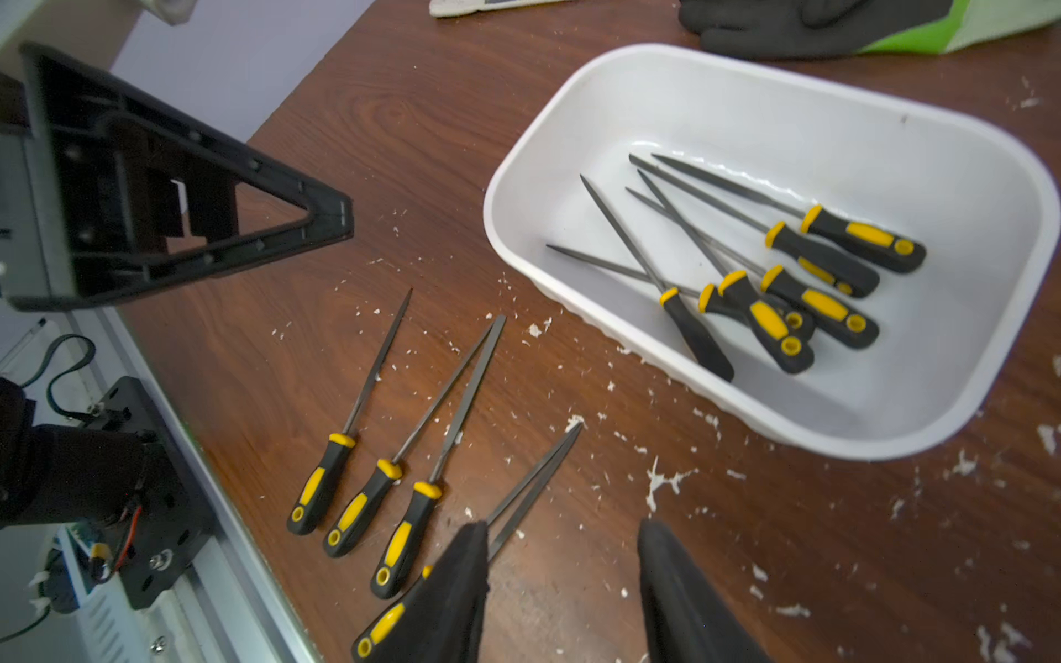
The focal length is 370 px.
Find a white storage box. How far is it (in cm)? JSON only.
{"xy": [912, 167], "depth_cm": 18.7}
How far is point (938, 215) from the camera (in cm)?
18.5
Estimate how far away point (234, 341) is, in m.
0.358
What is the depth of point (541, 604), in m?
0.208
